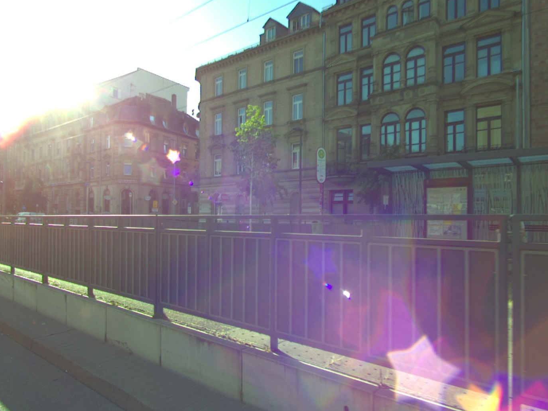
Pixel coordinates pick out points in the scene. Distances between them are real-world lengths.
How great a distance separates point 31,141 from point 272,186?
54716 millimetres

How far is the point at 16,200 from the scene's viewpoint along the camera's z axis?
59.9 m

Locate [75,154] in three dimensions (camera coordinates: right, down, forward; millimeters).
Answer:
(-28120, -7001, 53462)

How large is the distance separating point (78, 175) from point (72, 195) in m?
2.85

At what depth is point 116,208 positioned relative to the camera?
155ft

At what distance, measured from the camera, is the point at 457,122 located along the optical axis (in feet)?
83.8

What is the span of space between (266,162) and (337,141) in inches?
544

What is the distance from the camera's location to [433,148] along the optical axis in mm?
24943

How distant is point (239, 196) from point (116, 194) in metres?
20.3

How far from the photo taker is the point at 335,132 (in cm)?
3018

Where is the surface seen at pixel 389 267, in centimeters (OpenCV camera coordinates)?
(314, 167, 1136)

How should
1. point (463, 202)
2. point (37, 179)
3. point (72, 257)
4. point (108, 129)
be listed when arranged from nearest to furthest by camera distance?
1. point (72, 257)
2. point (463, 202)
3. point (108, 129)
4. point (37, 179)

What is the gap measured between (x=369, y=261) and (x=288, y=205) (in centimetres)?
2048

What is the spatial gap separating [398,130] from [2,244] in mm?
24328

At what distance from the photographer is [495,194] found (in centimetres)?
1252

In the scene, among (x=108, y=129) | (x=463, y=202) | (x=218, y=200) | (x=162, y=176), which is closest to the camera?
(x=463, y=202)

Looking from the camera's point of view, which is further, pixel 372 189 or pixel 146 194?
pixel 146 194

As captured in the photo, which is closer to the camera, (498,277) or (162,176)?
(498,277)

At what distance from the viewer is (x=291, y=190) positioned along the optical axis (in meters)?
32.2

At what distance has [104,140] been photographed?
4966 centimetres

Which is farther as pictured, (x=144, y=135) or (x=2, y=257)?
(x=144, y=135)

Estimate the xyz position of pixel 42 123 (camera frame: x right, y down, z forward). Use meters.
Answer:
(-38.47, -13.23, 62.09)

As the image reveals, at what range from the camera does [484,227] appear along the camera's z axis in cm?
1269
